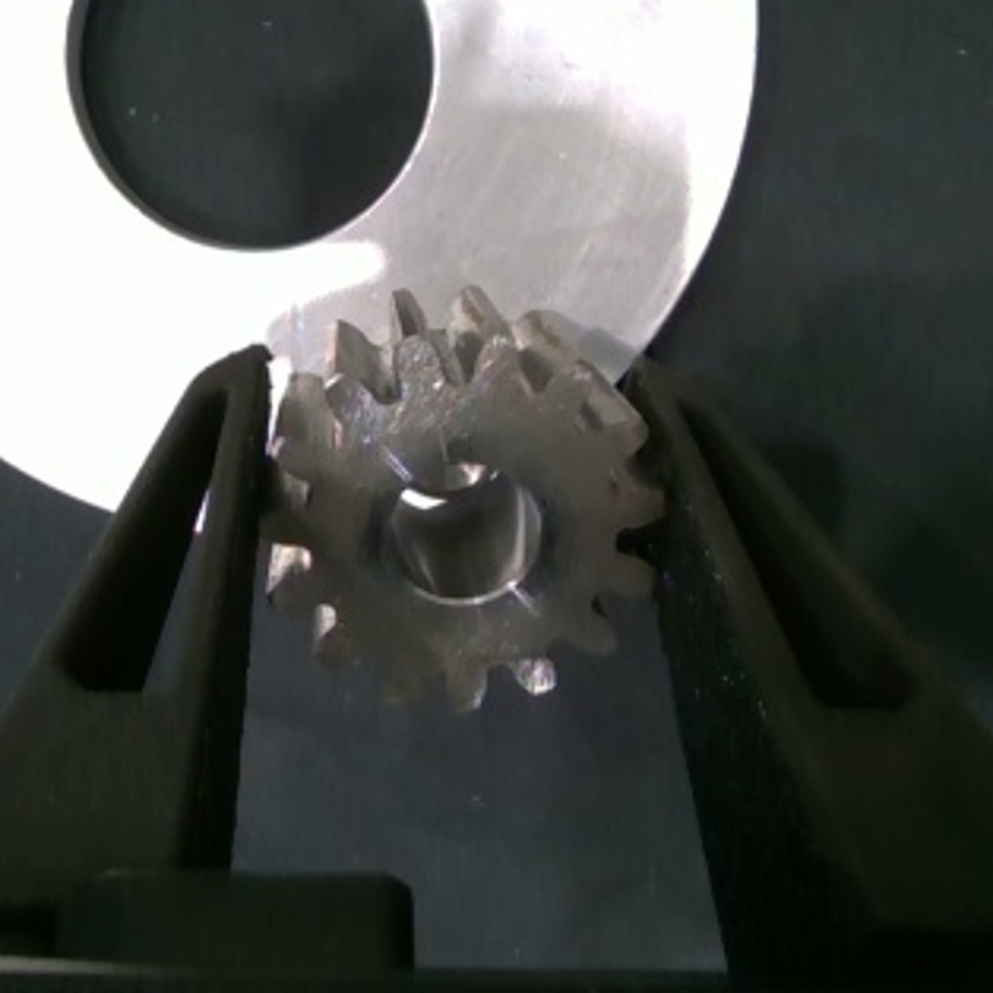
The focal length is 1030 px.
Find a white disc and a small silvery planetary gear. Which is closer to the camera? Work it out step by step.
White disc: pixel (45, 308), depth: about 15.0 cm
Small silvery planetary gear: pixel (466, 488), depth: about 11.5 cm
Comparison: 11.5 < 15.0
Closer to the camera: small silvery planetary gear
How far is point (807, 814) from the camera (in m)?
0.07
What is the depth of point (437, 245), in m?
0.14
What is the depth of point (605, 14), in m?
0.14
